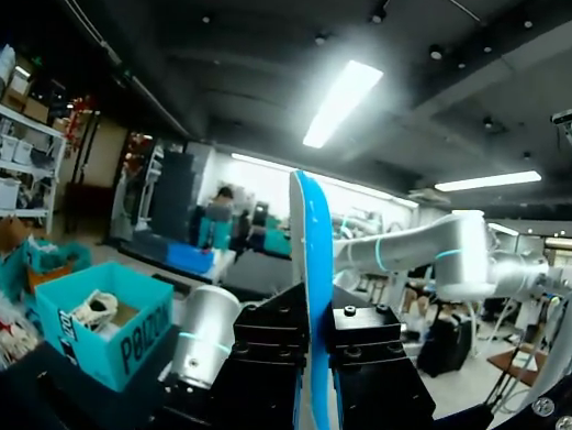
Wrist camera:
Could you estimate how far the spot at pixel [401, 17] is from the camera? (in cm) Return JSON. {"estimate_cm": 122.1}
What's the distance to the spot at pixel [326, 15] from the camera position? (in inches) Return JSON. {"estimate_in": 59.4}
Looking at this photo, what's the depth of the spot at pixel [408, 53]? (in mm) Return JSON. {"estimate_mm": 1589}
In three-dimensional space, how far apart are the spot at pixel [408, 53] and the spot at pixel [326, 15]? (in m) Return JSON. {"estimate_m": 0.868}
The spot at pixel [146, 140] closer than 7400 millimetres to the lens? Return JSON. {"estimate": true}
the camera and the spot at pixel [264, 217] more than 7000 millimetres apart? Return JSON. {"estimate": false}
